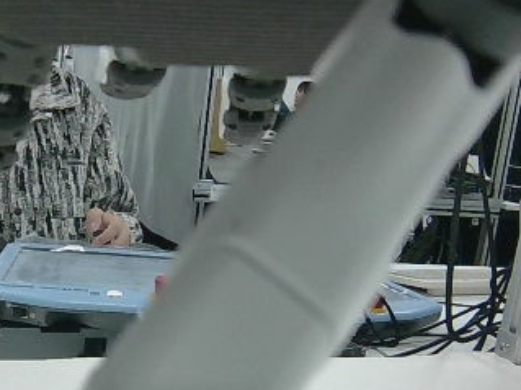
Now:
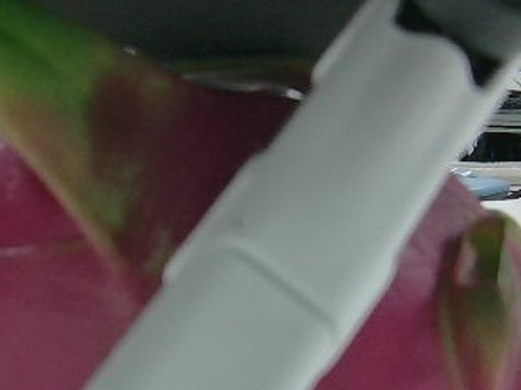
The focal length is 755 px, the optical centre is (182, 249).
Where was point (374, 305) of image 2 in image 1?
out of view
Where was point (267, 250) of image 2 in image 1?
out of view
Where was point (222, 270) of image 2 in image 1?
out of view
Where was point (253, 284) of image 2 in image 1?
out of view
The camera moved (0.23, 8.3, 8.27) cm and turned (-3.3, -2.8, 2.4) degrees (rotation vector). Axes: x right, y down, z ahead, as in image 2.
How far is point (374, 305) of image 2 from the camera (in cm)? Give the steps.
In image 1: out of view, so can't triangulate
Depth ≈ 9.6 cm
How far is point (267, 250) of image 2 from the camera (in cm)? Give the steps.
In image 1: out of view, so can't triangulate
Depth ≈ 6.6 cm
